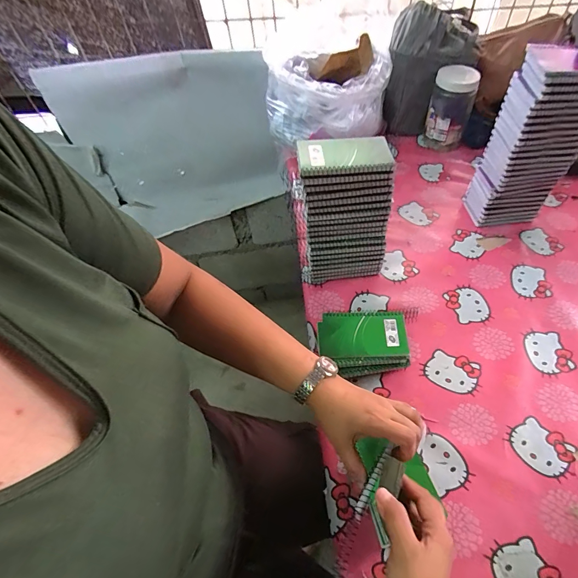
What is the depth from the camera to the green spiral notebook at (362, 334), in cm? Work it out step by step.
Edge pixels: (317, 340), (407, 337)
Physical size across the line of sight ~ 14.3 cm
Size in pixels = sqrt((407 - 317)**2 + (340 - 337)**2) = 90 px
Focal length ~ 340 px
Distance from the camera = focal length * physical size / size in pixels = 340 * 14.3 / 90 = 54.0 cm
